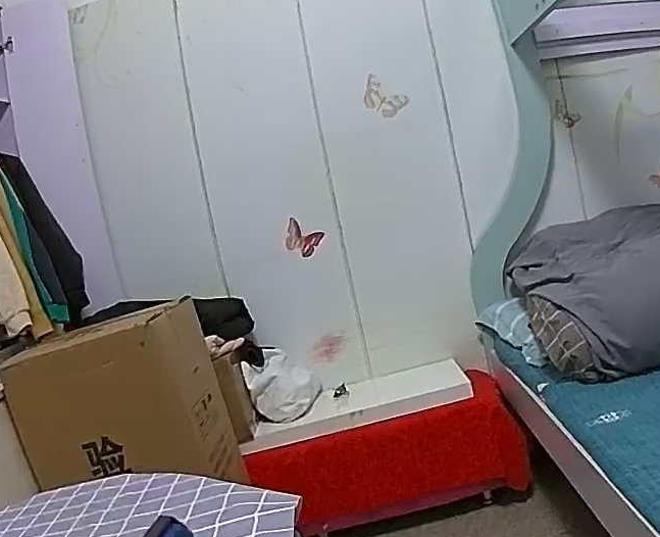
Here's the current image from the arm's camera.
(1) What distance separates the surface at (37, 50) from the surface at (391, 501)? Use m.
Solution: 1.84 m
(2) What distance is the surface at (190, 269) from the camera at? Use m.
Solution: 2.02 m
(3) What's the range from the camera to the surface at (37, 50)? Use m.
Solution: 1.88 m
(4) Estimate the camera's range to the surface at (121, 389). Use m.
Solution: 1.32 m
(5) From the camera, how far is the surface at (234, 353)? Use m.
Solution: 1.81 m
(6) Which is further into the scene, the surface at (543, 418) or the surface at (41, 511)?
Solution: the surface at (543, 418)
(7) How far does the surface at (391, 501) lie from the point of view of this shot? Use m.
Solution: 1.70 m
